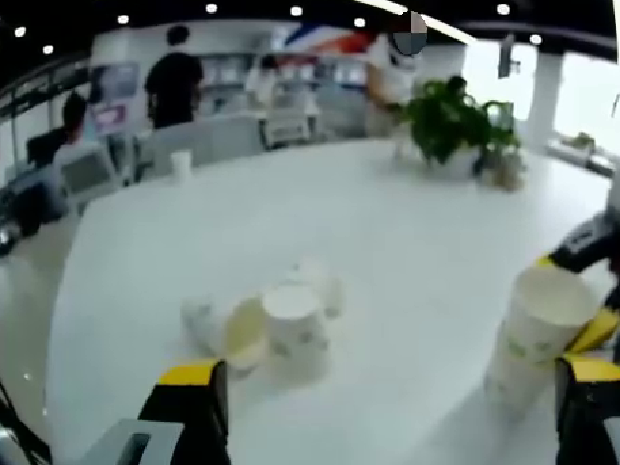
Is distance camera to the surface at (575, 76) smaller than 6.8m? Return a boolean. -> true
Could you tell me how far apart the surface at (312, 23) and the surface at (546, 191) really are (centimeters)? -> 662.6cm
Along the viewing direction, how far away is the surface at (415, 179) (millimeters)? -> 901mm
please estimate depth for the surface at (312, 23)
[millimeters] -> 5459mm
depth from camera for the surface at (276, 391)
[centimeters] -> 26.8cm
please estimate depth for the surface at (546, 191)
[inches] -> 32.9in
